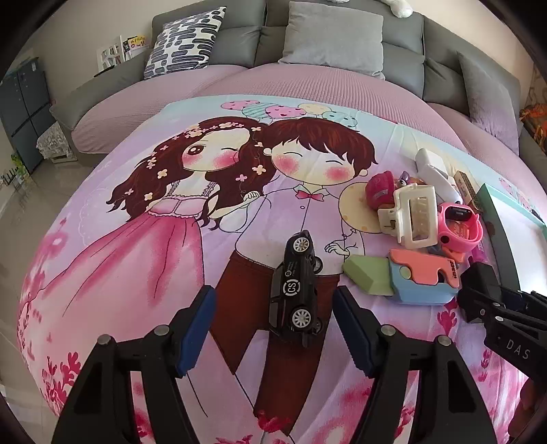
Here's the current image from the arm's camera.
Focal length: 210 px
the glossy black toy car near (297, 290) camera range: 11cm
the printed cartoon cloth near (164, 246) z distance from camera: 15cm
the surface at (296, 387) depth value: 10cm
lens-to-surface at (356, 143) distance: 24cm
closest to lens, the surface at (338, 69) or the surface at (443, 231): the surface at (443, 231)
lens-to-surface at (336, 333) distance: 12cm
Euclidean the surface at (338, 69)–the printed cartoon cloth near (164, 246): 78cm
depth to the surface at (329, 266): 15cm
